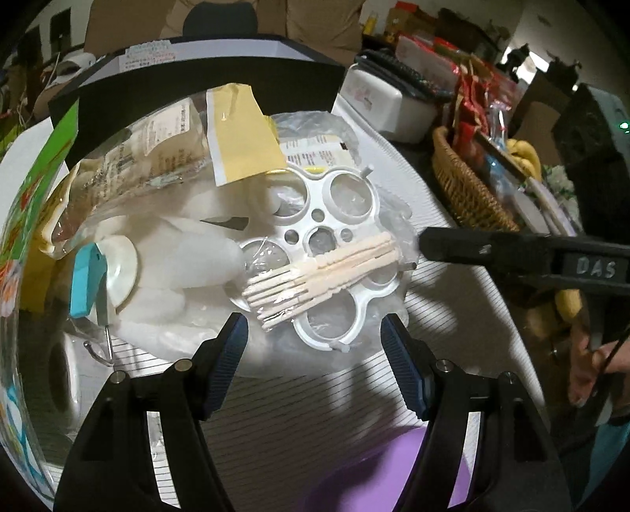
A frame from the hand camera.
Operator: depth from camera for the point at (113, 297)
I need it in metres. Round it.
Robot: 0.10 metres.
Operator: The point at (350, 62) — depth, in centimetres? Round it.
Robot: 90 centimetres.
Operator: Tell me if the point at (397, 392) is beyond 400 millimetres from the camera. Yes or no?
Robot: No.
